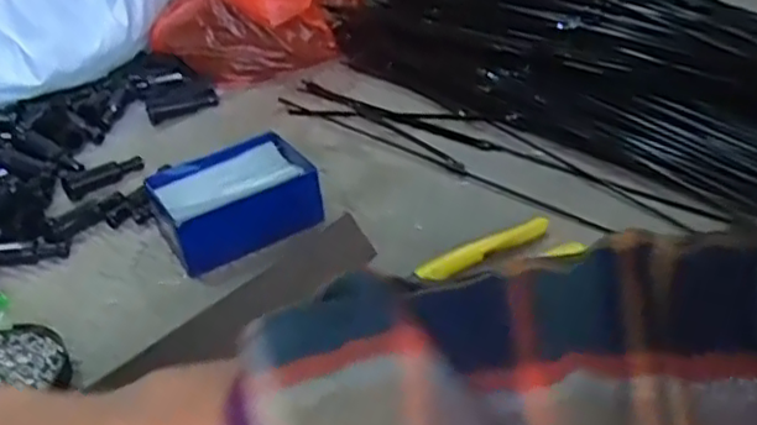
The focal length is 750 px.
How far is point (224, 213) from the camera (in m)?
0.541
